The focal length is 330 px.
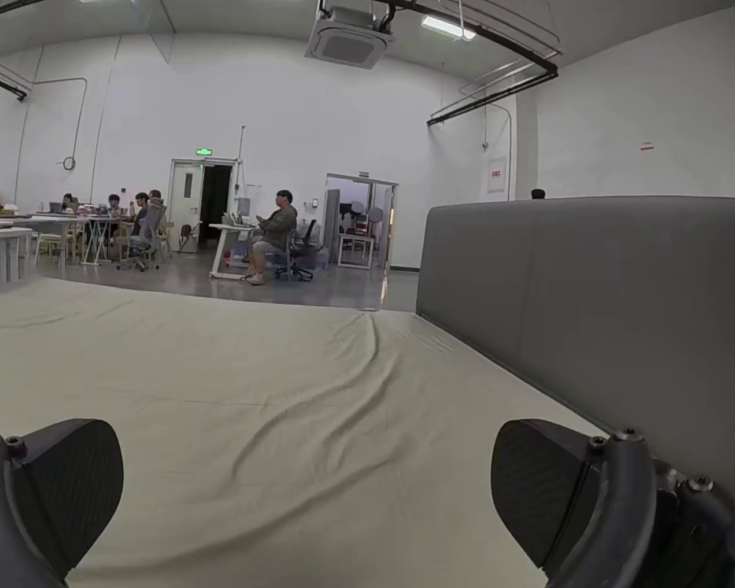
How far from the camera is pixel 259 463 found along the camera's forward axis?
44.1 centimetres

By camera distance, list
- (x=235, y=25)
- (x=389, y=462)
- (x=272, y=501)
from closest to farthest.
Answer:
(x=272, y=501), (x=389, y=462), (x=235, y=25)

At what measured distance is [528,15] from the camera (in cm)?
419.2

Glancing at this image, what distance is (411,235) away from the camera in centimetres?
787.5

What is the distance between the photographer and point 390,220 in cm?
760.1

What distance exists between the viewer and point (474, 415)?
0.678m

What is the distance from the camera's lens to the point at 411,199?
7.671 m

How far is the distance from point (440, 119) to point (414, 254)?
327.5cm

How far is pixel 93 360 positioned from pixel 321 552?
656 millimetres

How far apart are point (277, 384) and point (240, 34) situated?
26.956 feet

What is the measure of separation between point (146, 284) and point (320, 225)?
14.380ft

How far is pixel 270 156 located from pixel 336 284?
3454 mm

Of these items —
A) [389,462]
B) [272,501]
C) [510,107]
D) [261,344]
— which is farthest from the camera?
[510,107]

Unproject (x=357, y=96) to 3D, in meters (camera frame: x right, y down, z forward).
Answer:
(-0.089, -4.540, 6.728)

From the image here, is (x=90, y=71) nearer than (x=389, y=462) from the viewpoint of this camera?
No

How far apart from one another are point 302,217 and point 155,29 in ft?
17.222

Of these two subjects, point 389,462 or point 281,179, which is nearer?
point 389,462

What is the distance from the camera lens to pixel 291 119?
6.413m

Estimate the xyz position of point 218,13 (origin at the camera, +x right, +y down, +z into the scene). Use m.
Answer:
(-2.835, -5.878, 4.630)

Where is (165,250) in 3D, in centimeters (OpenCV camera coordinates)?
(-372.8, -77.5, 527.0)

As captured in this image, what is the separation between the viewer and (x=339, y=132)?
679.7 cm

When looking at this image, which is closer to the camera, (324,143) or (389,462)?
(389,462)

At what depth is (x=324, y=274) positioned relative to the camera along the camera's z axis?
19.730 feet
